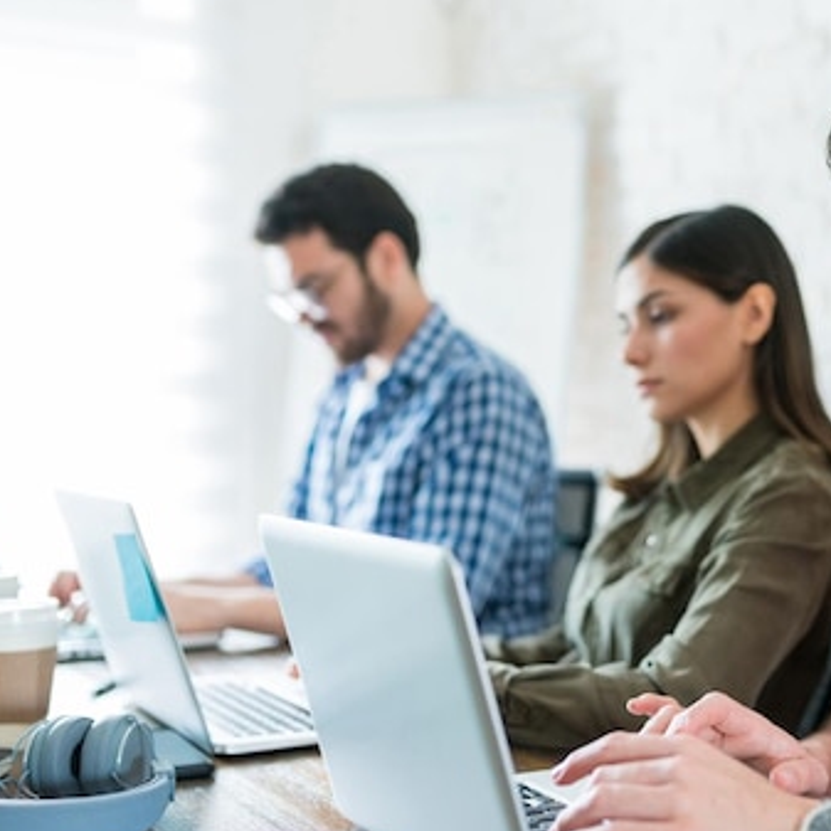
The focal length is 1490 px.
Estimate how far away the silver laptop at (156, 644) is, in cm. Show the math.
Edges: (56, 492), (287, 750)
Real size ≈ 34.4 cm
Apparent size = √((287 − 56)² + (750 − 492)²) = 346 px
Depth = focal length × real size ÷ apparent size = 1490 × 34.4 ÷ 346 = 148.1 cm
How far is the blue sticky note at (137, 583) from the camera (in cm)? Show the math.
Edges: (131, 533), (148, 623)
Real size ≈ 8.7 cm
Apparent size = √((148 − 131)² + (623 − 533)²) = 92 px
Depth = focal length × real size ÷ apparent size = 1490 × 8.7 ÷ 92 = 140.9 cm
